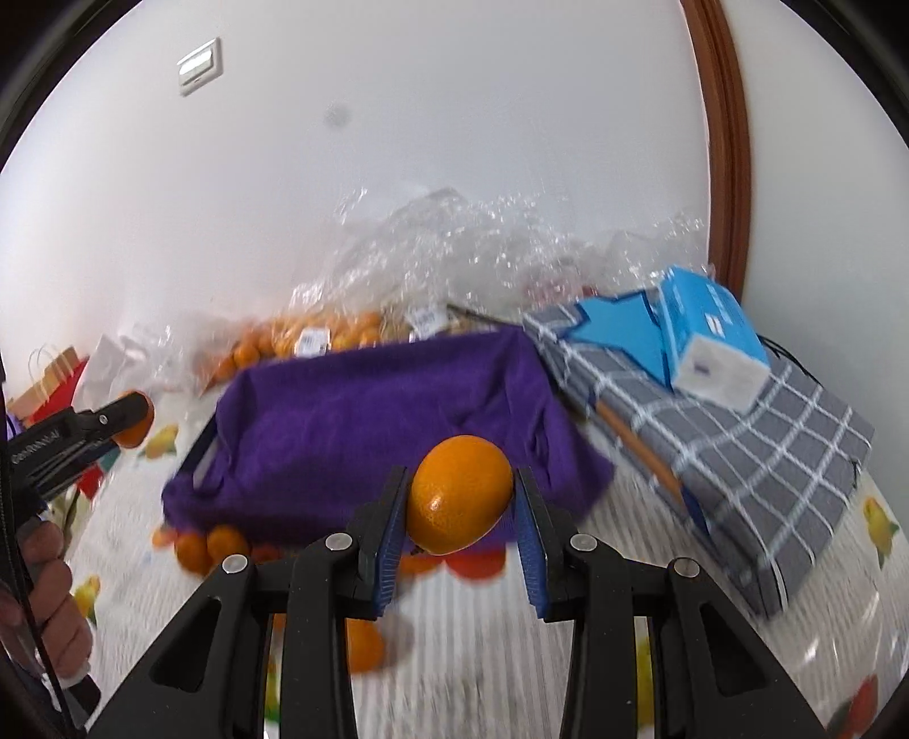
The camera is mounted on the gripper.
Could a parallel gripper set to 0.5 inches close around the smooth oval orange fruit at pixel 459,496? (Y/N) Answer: N
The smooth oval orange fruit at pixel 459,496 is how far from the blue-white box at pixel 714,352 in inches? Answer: ~9.4 inches
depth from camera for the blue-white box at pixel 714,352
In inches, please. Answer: ~8.6 inches
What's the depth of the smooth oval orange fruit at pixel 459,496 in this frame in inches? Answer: ~3.9 inches
